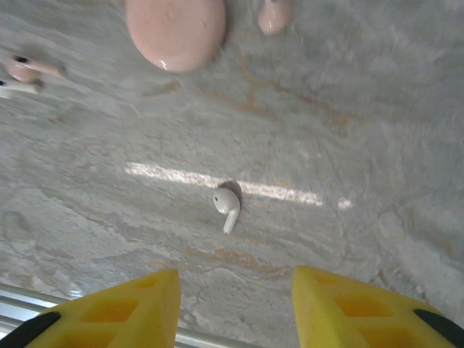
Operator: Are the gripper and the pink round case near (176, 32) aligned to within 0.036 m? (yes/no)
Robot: no
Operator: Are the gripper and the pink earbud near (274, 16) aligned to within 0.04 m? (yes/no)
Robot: no
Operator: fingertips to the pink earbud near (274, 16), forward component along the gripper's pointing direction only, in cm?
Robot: 8.0 cm
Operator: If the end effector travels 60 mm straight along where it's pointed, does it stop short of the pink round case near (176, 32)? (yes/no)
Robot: yes
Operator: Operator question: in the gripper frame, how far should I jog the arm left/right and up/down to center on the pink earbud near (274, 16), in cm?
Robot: right by 1.8 cm / up by 8.3 cm
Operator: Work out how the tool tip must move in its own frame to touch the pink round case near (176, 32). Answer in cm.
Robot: left by 2.7 cm / up by 7.6 cm / forward by 8.0 cm
